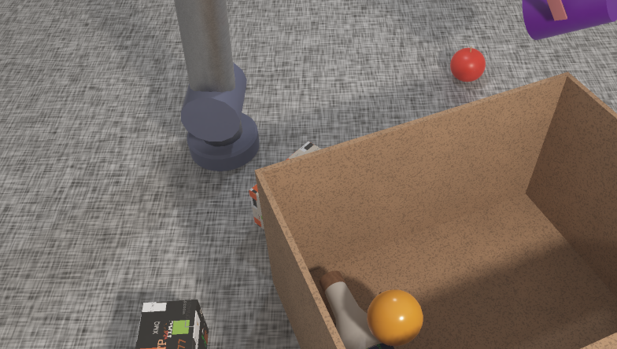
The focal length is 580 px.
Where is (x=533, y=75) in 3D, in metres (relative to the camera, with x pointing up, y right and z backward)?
(0.180, 0.408, -1.039)

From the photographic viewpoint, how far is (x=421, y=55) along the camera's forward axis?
1094mm

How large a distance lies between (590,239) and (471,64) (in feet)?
1.249

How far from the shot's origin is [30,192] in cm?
89.9

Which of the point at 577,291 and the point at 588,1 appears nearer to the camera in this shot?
the point at 588,1

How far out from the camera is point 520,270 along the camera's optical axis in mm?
762

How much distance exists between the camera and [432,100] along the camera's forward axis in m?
1.005

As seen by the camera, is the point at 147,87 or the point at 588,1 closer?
the point at 588,1

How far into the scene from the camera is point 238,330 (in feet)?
2.379

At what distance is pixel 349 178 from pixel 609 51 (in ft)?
2.298

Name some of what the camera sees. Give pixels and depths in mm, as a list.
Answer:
- bottle (354, 323): 660 mm

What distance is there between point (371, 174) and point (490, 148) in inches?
6.77

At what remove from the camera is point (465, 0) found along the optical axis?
3.993 feet

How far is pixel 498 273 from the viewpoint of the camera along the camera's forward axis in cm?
76.0

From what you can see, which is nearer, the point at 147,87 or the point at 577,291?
the point at 577,291

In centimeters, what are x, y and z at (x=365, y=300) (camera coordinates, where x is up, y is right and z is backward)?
(-16.2, 7.3, -74.2)

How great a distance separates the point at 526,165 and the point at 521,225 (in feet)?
0.280

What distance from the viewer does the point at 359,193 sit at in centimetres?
69.5
